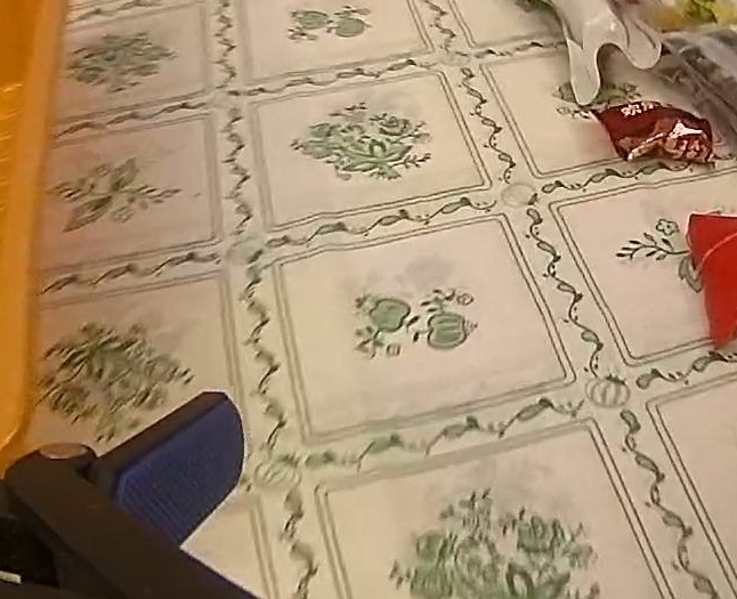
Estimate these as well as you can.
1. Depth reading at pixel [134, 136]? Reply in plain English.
Looks like 13.7 inches.
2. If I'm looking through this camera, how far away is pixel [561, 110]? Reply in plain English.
It's 13.2 inches away.
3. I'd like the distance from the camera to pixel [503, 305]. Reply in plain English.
Roughly 10.9 inches from the viewpoint.
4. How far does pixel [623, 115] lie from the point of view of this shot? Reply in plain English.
12.3 inches or so.
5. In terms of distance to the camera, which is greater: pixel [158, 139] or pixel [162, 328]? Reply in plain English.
Pixel [158, 139] is the more distant one.
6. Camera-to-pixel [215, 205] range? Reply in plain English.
Maybe 12.5 inches.
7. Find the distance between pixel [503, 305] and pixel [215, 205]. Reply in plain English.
Around 4.5 inches, point to point.
